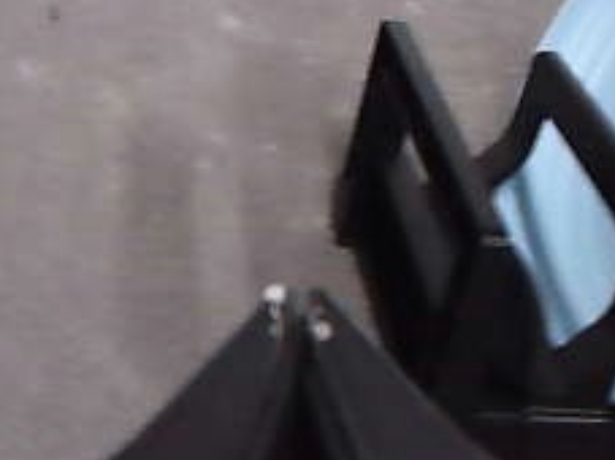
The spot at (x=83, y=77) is 0.0in above the table.
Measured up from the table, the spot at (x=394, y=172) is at 1.4in.
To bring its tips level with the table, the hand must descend 5.6in.
